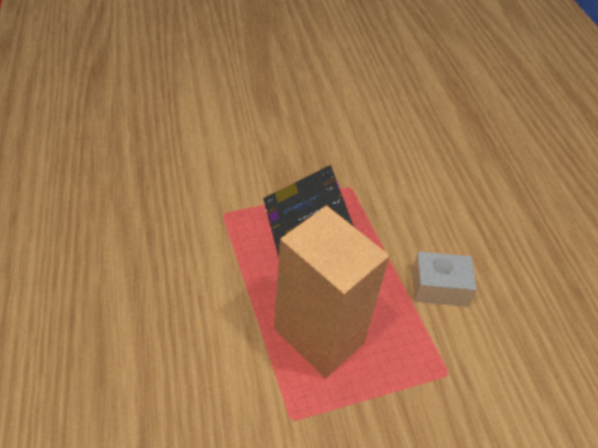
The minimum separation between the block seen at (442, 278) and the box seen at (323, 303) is 3.7 inches.
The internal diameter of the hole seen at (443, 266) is 1.0 inches.
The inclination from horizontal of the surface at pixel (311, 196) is 29 degrees.
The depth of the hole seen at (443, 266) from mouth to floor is 0.7 inches.
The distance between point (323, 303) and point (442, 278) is 8.6 inches.
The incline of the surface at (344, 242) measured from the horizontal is 0 degrees.
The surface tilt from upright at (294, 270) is 0 degrees.
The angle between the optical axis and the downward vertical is 39 degrees.
